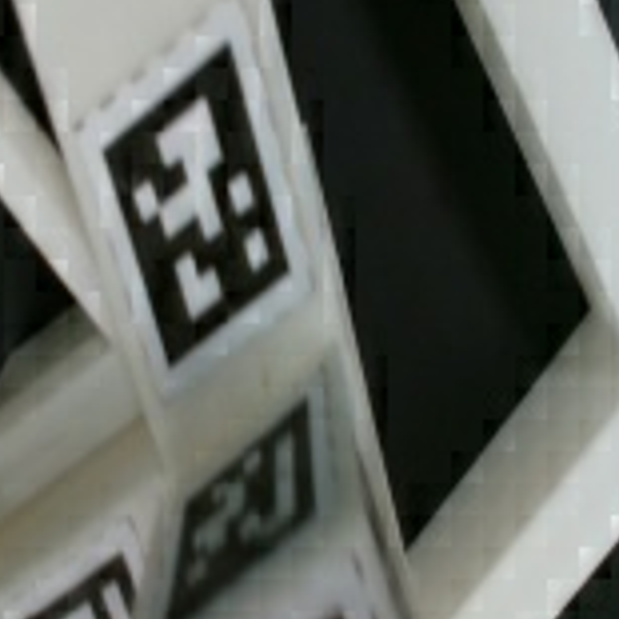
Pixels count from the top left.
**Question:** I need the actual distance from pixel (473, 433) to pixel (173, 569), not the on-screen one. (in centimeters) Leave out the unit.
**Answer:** 15.5

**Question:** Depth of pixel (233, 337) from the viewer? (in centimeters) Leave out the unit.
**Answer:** 9.1

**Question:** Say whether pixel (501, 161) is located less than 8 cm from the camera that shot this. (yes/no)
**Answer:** no

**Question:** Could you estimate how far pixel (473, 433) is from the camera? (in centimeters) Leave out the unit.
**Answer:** 20.7

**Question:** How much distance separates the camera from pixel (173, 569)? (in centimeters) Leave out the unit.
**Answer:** 6.8

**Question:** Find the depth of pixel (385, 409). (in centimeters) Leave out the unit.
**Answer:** 20.3

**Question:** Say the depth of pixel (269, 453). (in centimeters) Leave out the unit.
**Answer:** 7.4

